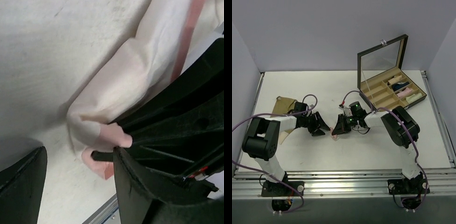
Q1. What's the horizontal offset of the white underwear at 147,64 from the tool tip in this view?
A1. Right: 4.3 centimeters

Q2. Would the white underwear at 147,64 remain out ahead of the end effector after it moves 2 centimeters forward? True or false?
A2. True

